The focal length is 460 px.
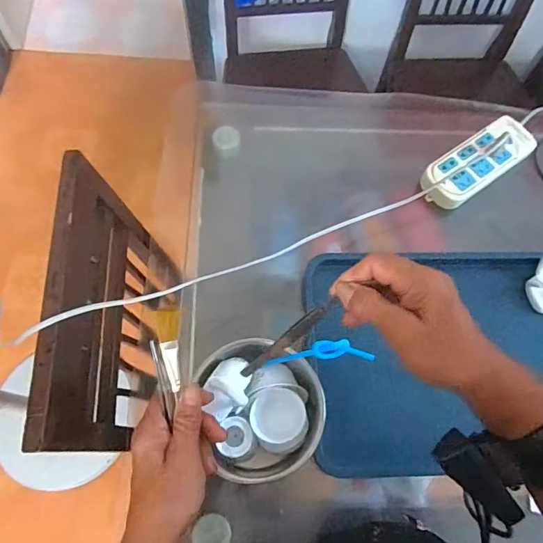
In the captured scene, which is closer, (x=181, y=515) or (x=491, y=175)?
(x=181, y=515)

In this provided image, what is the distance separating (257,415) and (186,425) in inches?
6.51

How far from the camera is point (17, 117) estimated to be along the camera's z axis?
1.697 metres

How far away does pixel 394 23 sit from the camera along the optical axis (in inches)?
52.36

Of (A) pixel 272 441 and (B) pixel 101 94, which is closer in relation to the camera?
(A) pixel 272 441

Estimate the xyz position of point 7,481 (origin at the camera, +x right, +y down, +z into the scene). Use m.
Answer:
(-0.709, 0.563, 1.233)

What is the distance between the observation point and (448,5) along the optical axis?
3.919ft

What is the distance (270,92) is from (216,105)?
0.101m

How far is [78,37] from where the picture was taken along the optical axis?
6.291 feet

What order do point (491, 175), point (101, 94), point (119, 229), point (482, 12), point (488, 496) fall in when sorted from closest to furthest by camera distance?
point (488, 496)
point (119, 229)
point (491, 175)
point (482, 12)
point (101, 94)

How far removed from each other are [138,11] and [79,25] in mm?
263

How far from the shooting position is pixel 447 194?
697 mm

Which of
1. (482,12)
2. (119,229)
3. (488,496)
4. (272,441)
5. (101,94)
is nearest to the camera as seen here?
(488,496)

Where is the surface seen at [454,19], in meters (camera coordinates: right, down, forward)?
(0.488, -0.672, 1.226)

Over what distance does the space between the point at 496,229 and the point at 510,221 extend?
0.027 meters

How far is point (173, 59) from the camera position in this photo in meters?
2.038

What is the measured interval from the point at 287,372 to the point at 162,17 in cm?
198.4

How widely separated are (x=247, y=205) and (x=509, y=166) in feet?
1.391

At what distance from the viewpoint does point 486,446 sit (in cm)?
33.9

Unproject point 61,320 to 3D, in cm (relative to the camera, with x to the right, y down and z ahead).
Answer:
(-21.3, 5.0, 46.7)

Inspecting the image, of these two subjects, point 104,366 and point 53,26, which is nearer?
point 104,366

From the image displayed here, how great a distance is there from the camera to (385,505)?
2.320ft

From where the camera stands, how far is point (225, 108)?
0.779m
